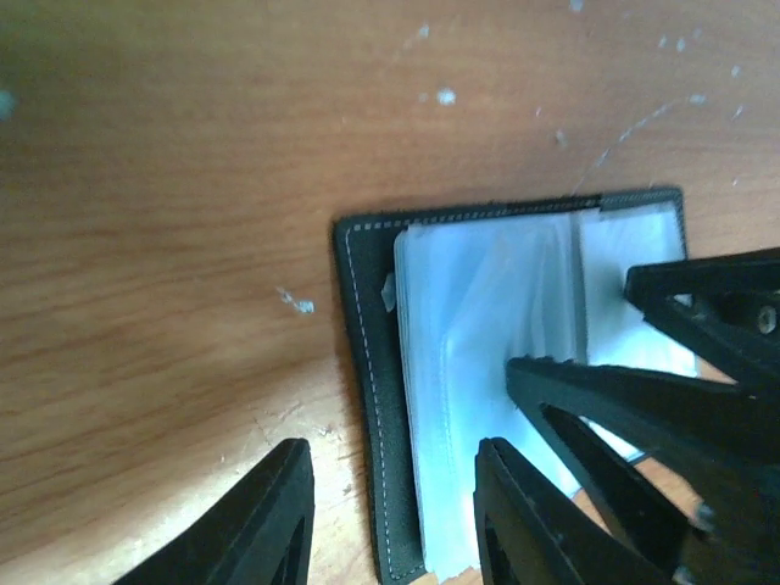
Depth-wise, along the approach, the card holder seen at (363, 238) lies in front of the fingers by 1.8 in.
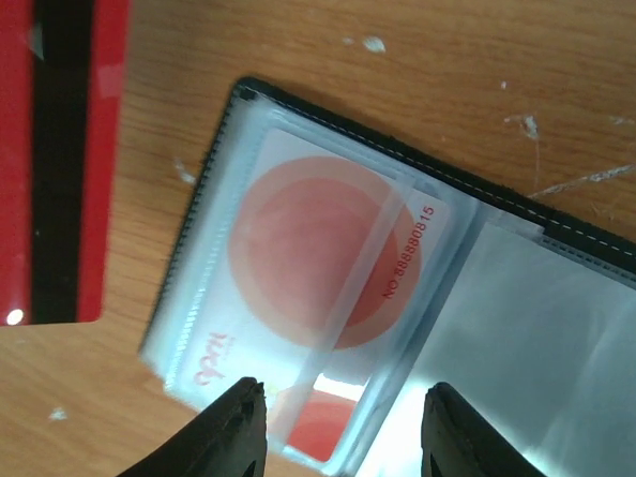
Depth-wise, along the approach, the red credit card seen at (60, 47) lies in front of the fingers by 1.0 in.
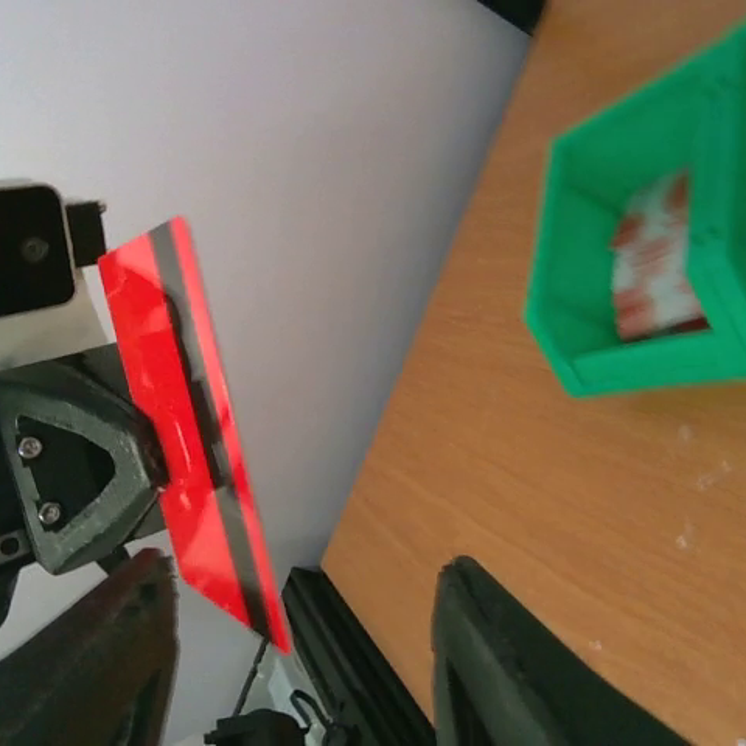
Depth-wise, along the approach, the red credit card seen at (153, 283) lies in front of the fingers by 1.8 in.
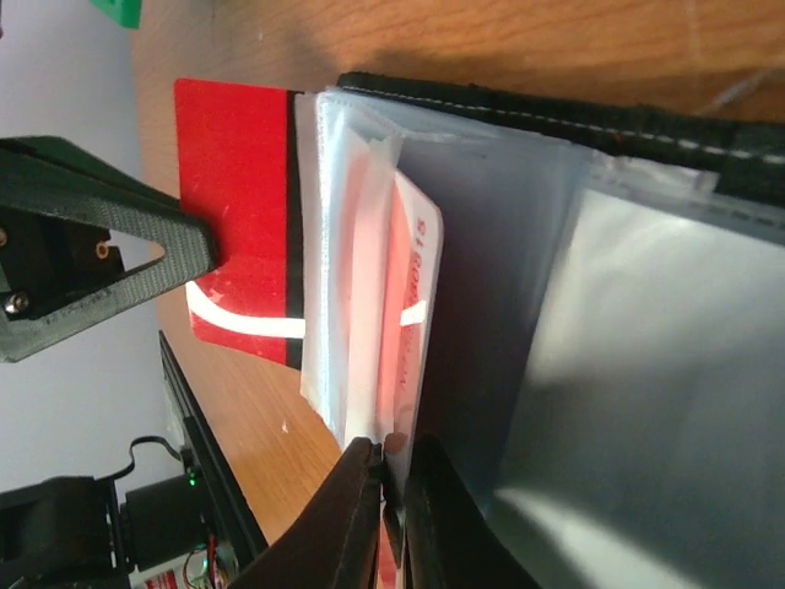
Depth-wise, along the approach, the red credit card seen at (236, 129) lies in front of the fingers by 2.7 in.
